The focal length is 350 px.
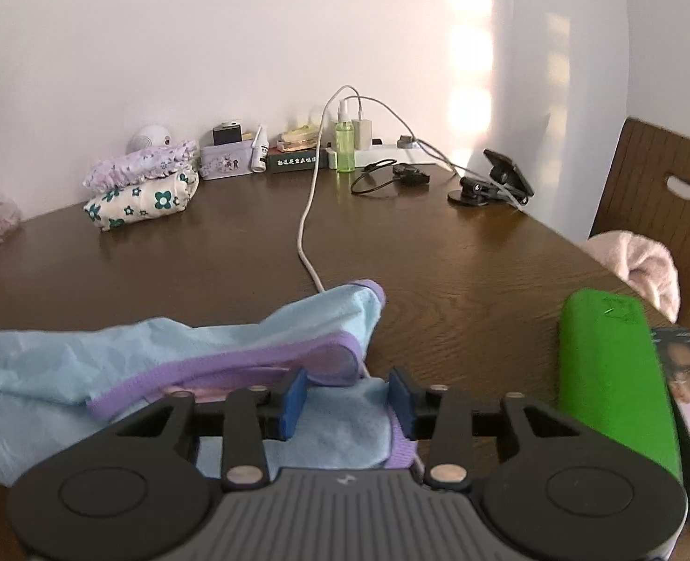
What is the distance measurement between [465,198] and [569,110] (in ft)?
2.147

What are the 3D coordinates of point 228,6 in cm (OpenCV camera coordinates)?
(-23.5, -55.5, 50.8)

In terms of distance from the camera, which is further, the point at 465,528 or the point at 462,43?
the point at 462,43

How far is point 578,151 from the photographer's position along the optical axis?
79.8 centimetres

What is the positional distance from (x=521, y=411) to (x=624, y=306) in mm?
182

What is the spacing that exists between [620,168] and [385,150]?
1.833 feet

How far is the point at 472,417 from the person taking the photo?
0.081 metres

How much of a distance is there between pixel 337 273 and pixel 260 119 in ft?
1.704

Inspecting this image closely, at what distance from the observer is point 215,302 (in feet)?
0.830

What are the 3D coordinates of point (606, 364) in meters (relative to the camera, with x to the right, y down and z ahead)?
(0.141, 0.044, 0.144)

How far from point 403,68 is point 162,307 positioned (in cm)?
67.4

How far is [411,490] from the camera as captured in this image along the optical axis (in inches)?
2.07

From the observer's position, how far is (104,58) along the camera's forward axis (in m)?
0.490

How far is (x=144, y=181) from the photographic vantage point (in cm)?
41.0

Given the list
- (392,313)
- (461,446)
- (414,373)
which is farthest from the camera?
(392,313)

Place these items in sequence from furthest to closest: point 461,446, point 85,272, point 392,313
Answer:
point 85,272, point 392,313, point 461,446

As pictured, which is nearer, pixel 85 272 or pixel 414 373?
pixel 414 373

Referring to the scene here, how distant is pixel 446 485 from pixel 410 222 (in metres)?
0.348

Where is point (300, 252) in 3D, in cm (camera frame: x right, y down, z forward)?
(-4.1, -2.6, 31.8)

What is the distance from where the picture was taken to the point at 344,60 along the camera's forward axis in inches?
24.26

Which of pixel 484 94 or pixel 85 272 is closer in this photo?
pixel 85 272

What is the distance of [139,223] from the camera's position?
43.0cm

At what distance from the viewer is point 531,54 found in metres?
0.642
